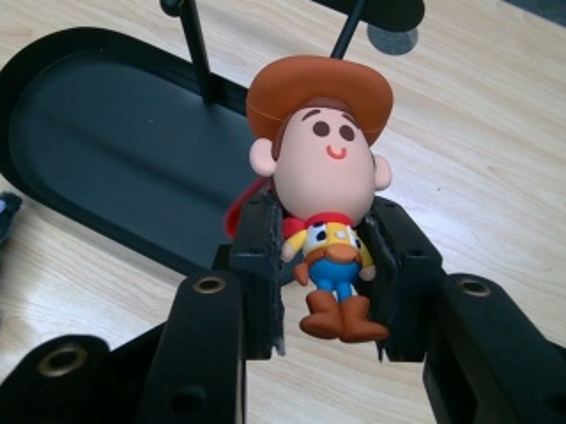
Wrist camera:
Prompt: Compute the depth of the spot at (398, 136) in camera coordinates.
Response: Estimated at 343 mm.

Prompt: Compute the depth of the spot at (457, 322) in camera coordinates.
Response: Estimated at 66 mm.

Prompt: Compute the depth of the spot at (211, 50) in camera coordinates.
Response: Estimated at 351 mm.

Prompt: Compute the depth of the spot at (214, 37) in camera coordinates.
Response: Estimated at 353 mm.

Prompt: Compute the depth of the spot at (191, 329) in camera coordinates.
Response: Estimated at 63 mm.

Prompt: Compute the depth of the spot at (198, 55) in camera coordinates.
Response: Estimated at 269 mm.

